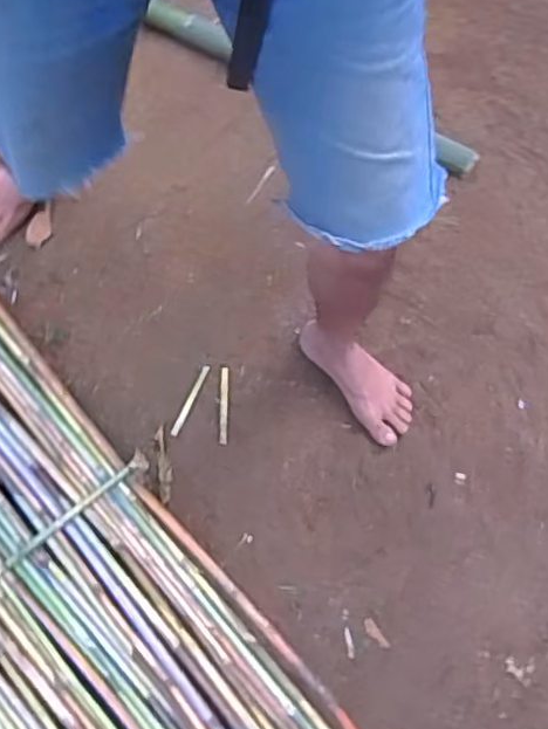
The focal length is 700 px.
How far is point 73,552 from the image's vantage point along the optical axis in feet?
3.381

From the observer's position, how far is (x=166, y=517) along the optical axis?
1.058 metres

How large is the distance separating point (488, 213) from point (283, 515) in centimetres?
64.7

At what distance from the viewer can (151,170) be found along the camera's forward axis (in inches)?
51.35

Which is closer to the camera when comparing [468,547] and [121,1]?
[121,1]

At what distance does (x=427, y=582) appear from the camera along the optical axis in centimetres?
110.2

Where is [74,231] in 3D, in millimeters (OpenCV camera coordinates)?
(-369, -244, 1269)

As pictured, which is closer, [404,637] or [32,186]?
[32,186]

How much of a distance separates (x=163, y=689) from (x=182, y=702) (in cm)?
3.2

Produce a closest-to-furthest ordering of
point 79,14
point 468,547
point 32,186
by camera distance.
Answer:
point 79,14, point 32,186, point 468,547

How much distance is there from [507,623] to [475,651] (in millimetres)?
65

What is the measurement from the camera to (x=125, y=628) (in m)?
1.005

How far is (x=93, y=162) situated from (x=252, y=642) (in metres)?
0.693

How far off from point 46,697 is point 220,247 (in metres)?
0.771

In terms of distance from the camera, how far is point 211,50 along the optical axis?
140.9 cm

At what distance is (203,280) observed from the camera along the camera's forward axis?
124.0cm

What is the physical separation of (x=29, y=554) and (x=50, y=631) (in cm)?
11.4

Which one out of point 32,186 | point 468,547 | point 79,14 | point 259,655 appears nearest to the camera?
point 79,14

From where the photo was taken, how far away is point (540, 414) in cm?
116.8

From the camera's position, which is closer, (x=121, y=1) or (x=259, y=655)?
(x=121, y=1)

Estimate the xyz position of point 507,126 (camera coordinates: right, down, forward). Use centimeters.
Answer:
(42.5, -43.8, 131.3)

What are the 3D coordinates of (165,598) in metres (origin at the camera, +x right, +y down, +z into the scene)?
(-0.162, 0.342, 1.023)

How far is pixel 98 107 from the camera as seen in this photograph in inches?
28.64
